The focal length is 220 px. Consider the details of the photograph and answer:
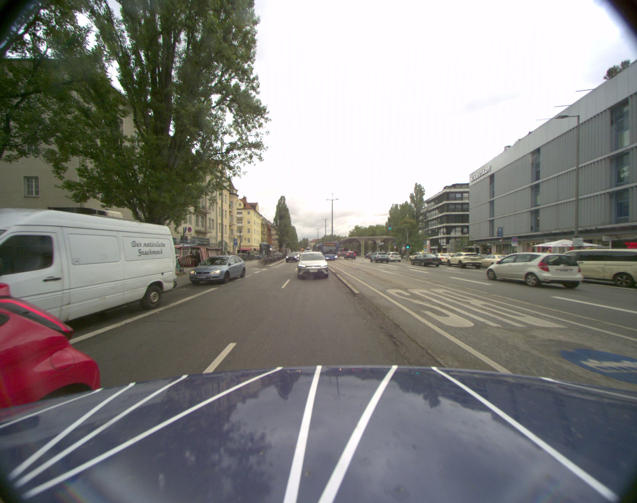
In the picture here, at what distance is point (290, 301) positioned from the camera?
750 centimetres

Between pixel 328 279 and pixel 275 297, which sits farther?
pixel 328 279

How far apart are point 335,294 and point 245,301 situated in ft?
10.9

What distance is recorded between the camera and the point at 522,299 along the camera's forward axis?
8.07m

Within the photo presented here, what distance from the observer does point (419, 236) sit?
51947 mm

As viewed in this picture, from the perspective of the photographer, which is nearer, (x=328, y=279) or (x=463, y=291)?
(x=463, y=291)

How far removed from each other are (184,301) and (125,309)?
8.31 ft

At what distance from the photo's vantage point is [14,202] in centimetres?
1953

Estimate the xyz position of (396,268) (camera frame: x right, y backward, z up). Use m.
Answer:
(7.61, -22.12, -1.45)

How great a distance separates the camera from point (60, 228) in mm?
4282

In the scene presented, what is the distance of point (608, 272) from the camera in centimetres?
1121

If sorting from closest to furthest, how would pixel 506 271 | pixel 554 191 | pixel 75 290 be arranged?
1. pixel 75 290
2. pixel 506 271
3. pixel 554 191

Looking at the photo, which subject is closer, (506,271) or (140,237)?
(140,237)

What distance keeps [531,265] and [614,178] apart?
2896 centimetres

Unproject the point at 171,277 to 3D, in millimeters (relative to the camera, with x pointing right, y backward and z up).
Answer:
(-4854, -7338, -755)

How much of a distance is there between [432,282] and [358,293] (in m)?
6.11

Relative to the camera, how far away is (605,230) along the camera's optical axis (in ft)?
84.9

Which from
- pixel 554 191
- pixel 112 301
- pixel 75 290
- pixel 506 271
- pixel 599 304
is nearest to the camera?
pixel 75 290

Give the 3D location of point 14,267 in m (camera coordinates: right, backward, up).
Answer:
(-5.27, -3.86, -0.24)

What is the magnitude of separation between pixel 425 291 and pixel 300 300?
193 inches

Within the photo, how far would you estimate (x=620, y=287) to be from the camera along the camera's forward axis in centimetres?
1082

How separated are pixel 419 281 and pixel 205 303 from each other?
10.1 metres

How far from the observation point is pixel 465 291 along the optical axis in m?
9.38
